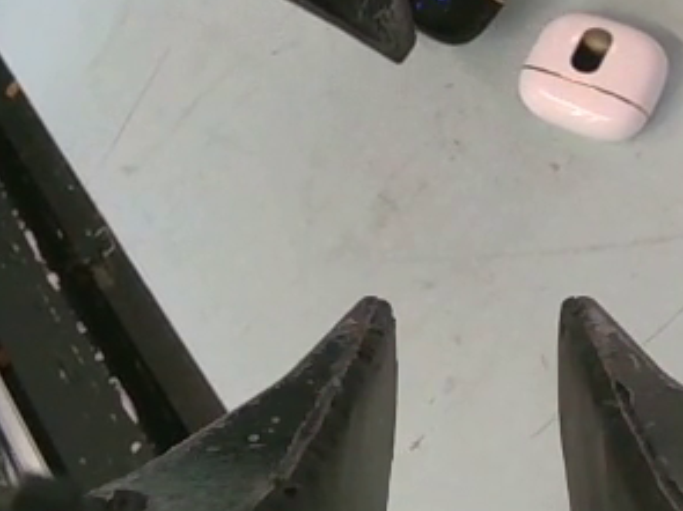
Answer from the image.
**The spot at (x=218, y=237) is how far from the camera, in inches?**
17.7in.

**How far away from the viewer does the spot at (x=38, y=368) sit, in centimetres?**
47.7cm, roughly.

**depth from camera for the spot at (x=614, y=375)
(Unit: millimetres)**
Estimated at 104mm.

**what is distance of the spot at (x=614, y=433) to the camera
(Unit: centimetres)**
It's 9.0cm away.

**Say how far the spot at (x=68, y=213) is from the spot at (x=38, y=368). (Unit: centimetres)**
~7.6cm

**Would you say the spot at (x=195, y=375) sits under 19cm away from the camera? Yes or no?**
No.

